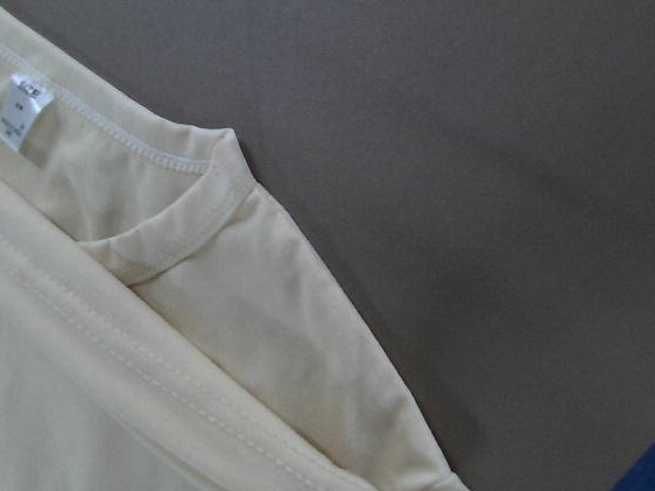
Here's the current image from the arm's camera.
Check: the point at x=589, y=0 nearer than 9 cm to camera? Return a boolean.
False
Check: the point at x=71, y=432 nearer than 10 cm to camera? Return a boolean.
False
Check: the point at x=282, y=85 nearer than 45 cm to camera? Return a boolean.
True
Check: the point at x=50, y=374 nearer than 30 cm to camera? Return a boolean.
True
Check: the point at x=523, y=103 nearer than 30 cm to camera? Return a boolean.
True
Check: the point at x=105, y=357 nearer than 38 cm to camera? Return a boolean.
True
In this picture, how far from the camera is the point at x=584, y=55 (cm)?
16.7 cm from the camera.
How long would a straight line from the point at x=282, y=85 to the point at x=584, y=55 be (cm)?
Somewhere around 9.9 cm.
